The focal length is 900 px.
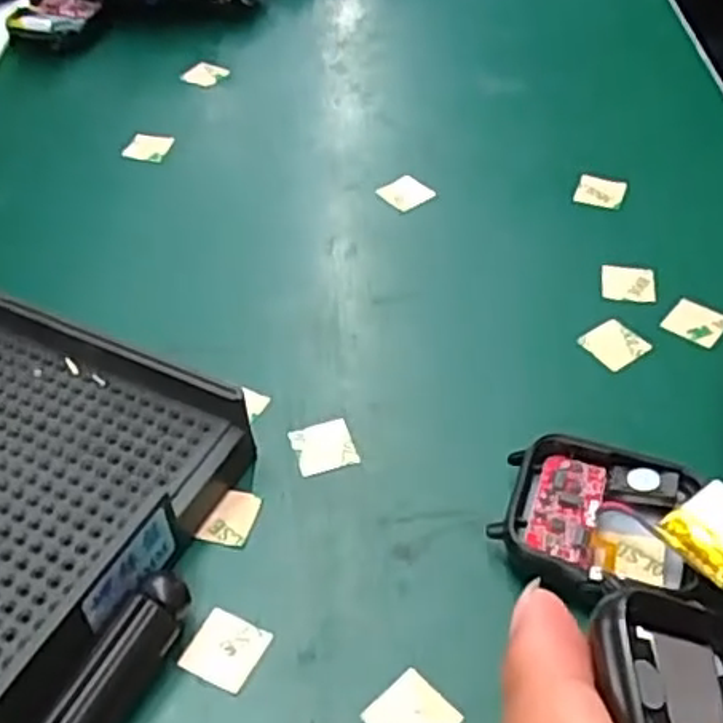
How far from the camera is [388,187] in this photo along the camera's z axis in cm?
31.3

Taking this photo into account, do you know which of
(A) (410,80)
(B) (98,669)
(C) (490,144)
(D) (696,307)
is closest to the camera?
(B) (98,669)

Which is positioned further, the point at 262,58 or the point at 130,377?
the point at 262,58

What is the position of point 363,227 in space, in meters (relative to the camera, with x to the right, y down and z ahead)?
(0.001, -0.044, 0.298)

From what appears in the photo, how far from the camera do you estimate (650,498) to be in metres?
0.21

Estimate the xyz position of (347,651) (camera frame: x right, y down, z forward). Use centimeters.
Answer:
(-0.3, 6.2, 19.4)

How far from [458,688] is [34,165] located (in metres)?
0.24

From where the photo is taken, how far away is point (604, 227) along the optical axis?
297 millimetres

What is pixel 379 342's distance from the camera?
261 mm

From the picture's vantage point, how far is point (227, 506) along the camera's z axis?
0.725ft

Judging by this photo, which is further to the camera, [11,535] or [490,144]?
[490,144]

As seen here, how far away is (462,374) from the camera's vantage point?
25.3 cm

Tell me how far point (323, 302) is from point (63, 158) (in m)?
0.13

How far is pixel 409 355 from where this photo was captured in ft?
0.84

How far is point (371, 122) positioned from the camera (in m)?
0.34

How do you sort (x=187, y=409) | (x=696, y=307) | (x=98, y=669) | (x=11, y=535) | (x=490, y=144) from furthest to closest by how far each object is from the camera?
(x=490, y=144), (x=696, y=307), (x=187, y=409), (x=11, y=535), (x=98, y=669)

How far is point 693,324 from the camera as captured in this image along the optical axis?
0.868 feet

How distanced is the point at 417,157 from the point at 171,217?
9.1 cm

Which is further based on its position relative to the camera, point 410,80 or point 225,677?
point 410,80

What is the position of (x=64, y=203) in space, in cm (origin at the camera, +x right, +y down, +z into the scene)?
(-10.2, -5.4, 30.8)

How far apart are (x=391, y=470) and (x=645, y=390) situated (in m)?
0.07

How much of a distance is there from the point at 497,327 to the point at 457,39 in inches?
6.90

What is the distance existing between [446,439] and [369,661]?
6.5 cm
